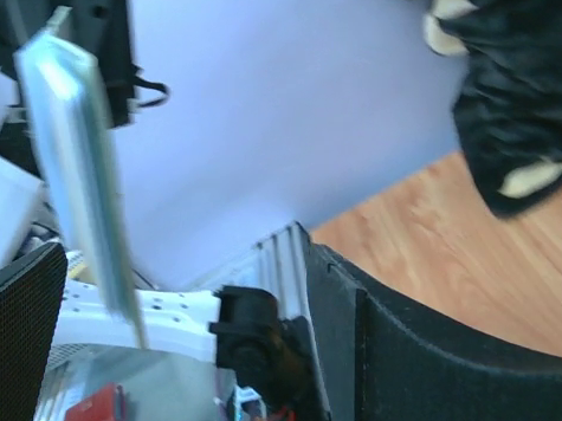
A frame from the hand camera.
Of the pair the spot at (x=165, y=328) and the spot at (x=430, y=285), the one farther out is the spot at (x=430, y=285).
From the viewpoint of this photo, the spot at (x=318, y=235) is 80.7 cm away.
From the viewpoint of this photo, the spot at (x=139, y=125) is 74.6 cm away.
